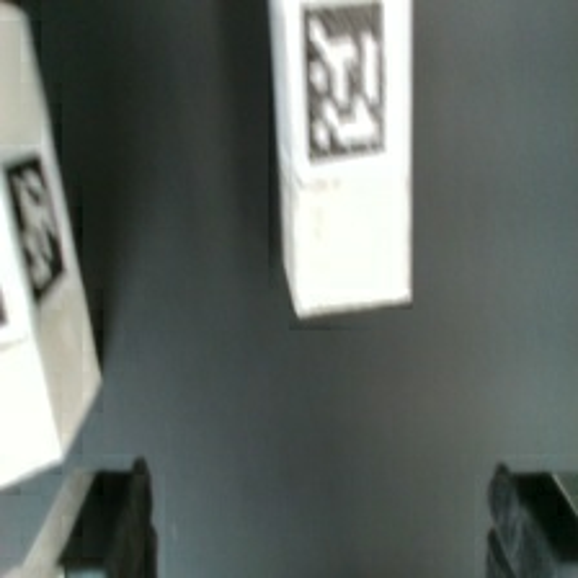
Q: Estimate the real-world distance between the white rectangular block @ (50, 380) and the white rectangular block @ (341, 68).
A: Roughly 8.2 centimetres.
